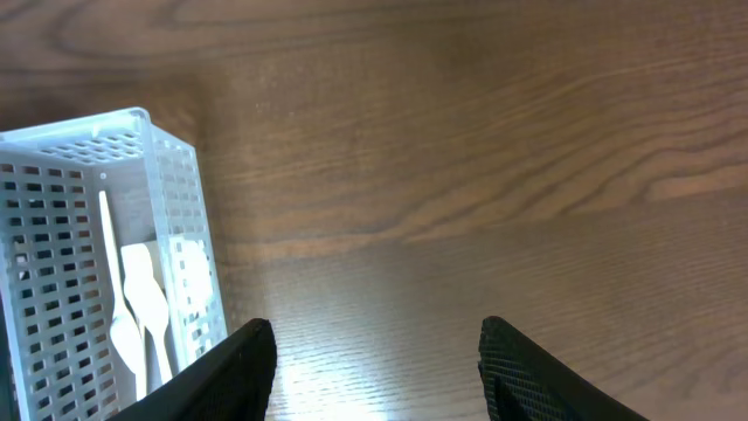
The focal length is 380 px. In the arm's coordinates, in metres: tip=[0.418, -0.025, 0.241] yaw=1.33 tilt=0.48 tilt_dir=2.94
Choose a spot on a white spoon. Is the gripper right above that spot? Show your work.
White spoon: at (123, 331)
Spot straight below the gripper: (377, 261)
Error right in the picture: about -0.227 m
Error up in the picture: about -0.065 m
Picture right, in the arm's axes = (cos(yaw), sin(yaw)) = (cos(1.33), sin(1.33)) = (0.238, 0.971)
Picture up, in the arm's axes = (-sin(yaw), cos(yaw)) = (-0.971, 0.238)
Move = error right * picture right + error up * picture up = -0.227 * (0.238, 0.971) + (-0.065) * (-0.971, 0.238) = (0.009, -0.236) m
New position = tip + move = (0.418, -0.025) + (0.009, -0.236) = (0.427, -0.261) m
Distance to move = sqrt(0.009^2 + (-0.236)^2) = 0.236 m
Lined up (within 0.02 m)? 0.236 >= 0.02, so no
